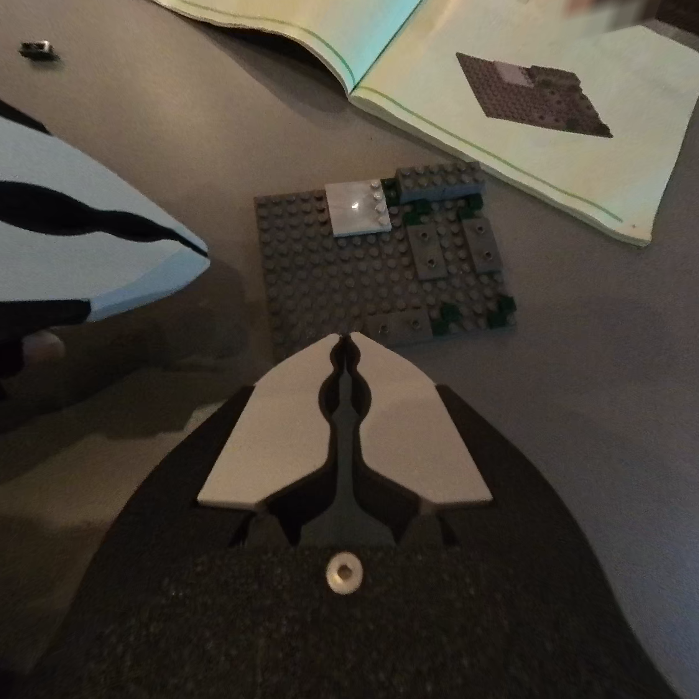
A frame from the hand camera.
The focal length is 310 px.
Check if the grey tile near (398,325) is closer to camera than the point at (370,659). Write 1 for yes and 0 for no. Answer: 0
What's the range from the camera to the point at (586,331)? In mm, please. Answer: That's 171 mm.
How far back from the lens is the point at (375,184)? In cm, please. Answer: About 17.6 cm.
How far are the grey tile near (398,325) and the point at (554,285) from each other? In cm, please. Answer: They're about 9.5 cm apart.
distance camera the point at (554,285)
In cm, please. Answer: Roughly 17.7 cm from the viewpoint.
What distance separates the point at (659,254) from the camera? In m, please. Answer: The point at (659,254) sits about 0.187 m away.
